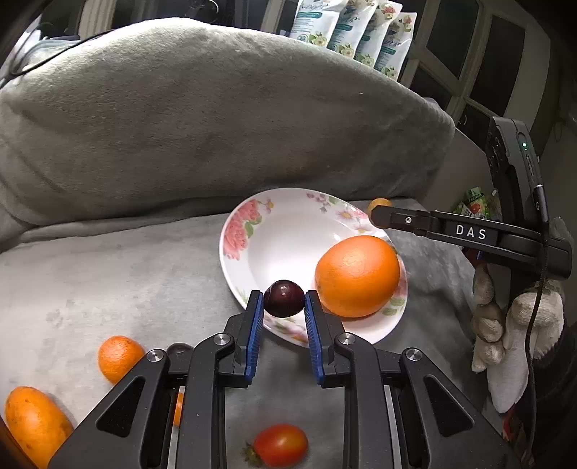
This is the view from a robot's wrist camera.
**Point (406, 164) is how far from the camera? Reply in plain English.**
I'd estimate 30.8 centimetres.

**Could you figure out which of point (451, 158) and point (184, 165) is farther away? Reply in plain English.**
Point (451, 158).

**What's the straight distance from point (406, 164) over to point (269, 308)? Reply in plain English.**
~32.3 centimetres

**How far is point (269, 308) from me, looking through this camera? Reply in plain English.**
About 11.8 centimetres.

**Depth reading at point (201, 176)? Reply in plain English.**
Maybe 19.0 centimetres.

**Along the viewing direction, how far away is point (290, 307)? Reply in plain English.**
11.6 centimetres from the camera.

